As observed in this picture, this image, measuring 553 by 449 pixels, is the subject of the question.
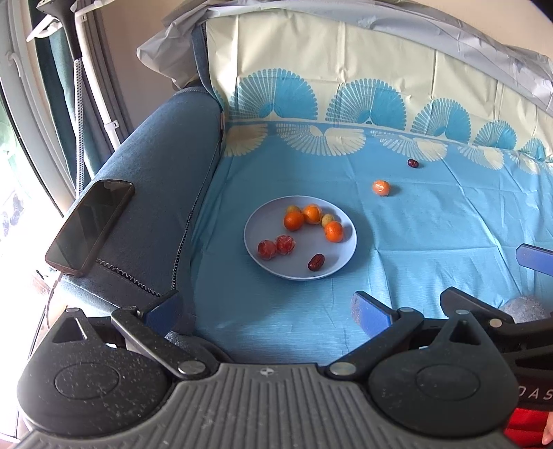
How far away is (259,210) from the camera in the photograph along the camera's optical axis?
0.488 metres

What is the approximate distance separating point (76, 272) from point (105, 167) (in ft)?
0.781

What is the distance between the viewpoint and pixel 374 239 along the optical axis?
45.3cm

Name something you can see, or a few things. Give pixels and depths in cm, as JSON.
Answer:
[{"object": "pale plate", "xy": [293, 266], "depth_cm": 41.8}, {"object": "dark phone", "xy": [91, 226], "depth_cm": 27.4}, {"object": "lone orange", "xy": [380, 187], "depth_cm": 53.0}, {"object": "sofa", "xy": [155, 179], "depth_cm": 38.4}, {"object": "dark date", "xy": [316, 262], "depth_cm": 40.4}, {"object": "blue sheet", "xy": [415, 248], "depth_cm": 43.2}]

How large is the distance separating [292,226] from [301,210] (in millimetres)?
56

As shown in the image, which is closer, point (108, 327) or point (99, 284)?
point (108, 327)

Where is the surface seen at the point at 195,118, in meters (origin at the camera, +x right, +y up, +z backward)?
(-0.179, 0.275, -0.569)

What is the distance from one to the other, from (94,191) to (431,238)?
0.606 meters

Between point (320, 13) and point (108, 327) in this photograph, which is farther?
point (320, 13)

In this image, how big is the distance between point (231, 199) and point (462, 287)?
1.643 ft

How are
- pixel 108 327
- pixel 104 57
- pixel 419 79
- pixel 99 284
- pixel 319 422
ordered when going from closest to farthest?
pixel 319 422
pixel 108 327
pixel 99 284
pixel 419 79
pixel 104 57

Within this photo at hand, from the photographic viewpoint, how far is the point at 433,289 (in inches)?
14.48

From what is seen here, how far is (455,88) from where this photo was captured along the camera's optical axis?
59.8cm

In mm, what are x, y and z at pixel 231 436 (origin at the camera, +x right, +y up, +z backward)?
(-7, -40, -38)

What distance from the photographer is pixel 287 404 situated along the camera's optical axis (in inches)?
1.89

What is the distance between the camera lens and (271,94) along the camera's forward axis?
2.211 ft

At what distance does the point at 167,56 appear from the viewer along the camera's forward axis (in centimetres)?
59.9

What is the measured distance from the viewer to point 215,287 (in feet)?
1.296
